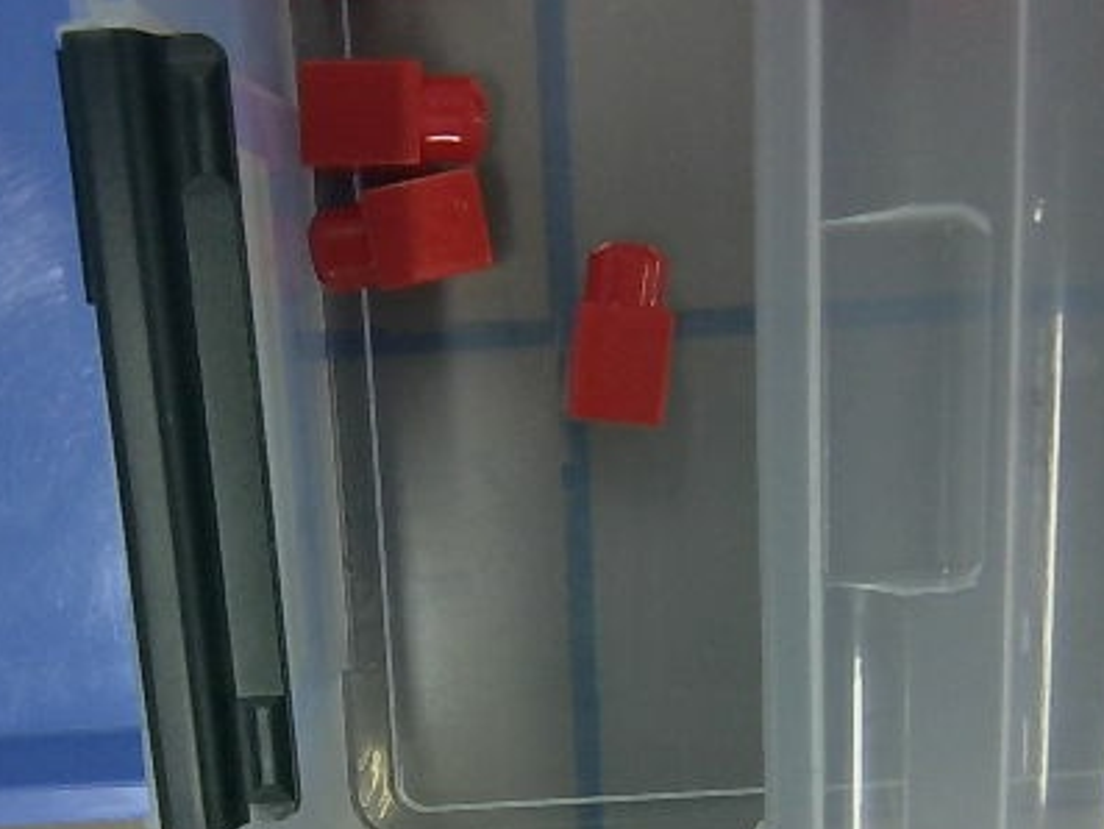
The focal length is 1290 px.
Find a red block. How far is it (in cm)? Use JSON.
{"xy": [621, 351], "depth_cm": 40.9}
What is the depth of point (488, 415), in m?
0.453
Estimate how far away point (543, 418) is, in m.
0.454
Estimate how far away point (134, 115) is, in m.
0.264
